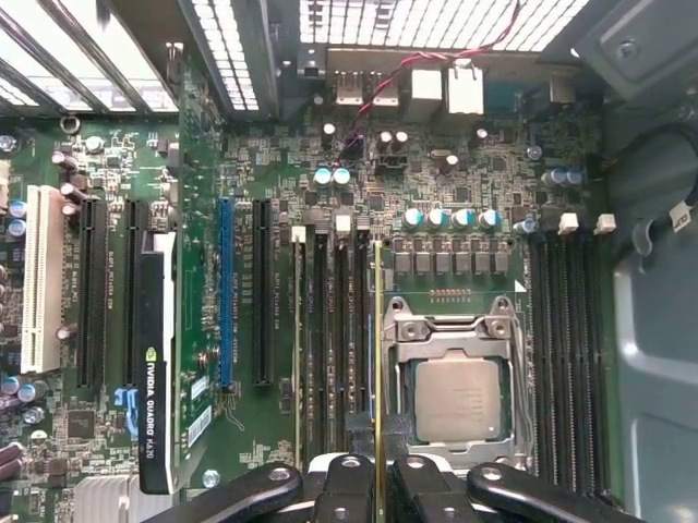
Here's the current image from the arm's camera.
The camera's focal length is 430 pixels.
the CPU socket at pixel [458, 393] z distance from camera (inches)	8.4
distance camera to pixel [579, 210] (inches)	9.1
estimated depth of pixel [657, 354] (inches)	8.2
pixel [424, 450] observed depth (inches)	8.3
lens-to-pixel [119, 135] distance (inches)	8.5
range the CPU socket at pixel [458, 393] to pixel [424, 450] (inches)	1.3
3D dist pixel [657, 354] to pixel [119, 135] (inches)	11.3
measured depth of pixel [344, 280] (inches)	8.6
